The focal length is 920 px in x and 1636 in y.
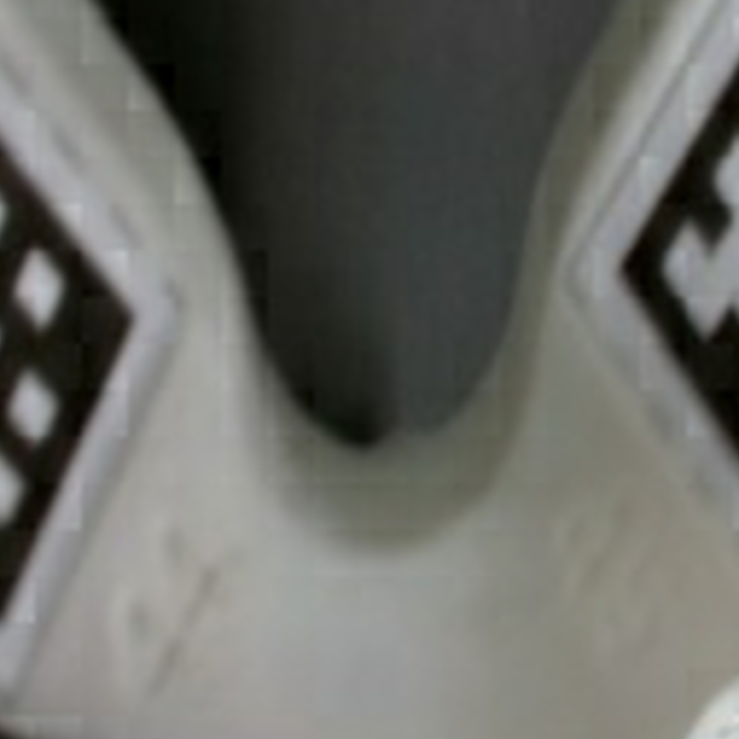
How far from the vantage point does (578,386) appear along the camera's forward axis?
0.217 ft

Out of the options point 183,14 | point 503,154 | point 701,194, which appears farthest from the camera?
point 503,154

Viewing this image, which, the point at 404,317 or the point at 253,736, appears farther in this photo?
the point at 404,317

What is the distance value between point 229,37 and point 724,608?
0.062m

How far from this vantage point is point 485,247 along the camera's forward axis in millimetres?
122

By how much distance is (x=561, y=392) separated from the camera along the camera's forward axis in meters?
0.066

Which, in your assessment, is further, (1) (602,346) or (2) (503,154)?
(2) (503,154)

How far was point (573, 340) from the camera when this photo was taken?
66 millimetres

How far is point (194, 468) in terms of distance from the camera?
67mm

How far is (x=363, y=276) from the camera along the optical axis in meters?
0.114

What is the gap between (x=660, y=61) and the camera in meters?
0.063

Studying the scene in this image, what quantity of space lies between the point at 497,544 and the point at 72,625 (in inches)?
1.25

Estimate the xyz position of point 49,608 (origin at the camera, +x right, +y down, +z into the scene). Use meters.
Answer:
(-0.024, 0.010, 0.069)

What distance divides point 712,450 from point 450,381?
58mm

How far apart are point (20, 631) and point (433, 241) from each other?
63 millimetres

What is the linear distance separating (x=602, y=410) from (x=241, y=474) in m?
0.027

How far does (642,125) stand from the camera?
6.3 cm

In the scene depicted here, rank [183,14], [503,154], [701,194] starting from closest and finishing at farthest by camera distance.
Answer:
[701,194] < [183,14] < [503,154]

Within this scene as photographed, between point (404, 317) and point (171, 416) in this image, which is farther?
point (404, 317)

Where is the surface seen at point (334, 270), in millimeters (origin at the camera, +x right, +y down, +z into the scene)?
(-4, -7, 112)

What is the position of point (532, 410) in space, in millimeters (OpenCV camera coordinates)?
(12, 2, 67)

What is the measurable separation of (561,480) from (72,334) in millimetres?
35

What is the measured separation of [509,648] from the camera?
69mm
